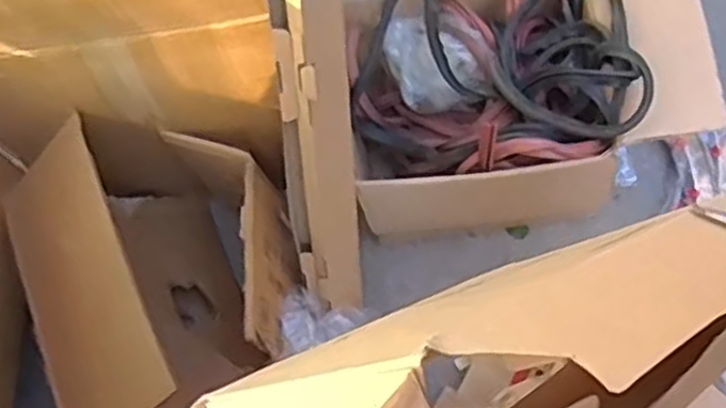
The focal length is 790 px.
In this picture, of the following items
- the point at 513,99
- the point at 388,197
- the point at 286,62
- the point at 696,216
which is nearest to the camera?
the point at 696,216

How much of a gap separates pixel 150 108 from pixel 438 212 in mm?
492

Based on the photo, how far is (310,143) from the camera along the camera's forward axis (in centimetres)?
105.6

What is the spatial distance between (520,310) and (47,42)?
2.709 ft

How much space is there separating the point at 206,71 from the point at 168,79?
0.053 meters

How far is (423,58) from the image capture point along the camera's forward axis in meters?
1.260

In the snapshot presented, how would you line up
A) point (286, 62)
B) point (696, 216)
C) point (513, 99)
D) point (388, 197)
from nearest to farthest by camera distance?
point (696, 216)
point (286, 62)
point (513, 99)
point (388, 197)

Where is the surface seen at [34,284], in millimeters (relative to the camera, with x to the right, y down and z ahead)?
(-438, 110, 1135)

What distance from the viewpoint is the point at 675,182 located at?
1.291 m

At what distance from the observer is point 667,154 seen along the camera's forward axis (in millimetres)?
1320

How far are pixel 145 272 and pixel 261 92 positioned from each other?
1.222ft

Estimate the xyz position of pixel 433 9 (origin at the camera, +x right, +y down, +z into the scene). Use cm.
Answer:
(11.6, -30.5, 124.0)

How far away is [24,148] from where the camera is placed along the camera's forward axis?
1.382m

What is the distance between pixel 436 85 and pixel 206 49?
38.4cm

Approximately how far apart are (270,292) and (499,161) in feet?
1.218

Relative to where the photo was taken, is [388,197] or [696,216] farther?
[388,197]

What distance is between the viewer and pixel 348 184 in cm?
113.5

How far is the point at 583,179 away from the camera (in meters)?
1.336

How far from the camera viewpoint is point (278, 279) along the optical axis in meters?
1.168

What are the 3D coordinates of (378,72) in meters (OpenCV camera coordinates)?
(0.032, -0.224, 1.360)

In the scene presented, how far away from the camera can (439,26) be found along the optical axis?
1247 millimetres

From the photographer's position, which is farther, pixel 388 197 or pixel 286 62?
pixel 388 197
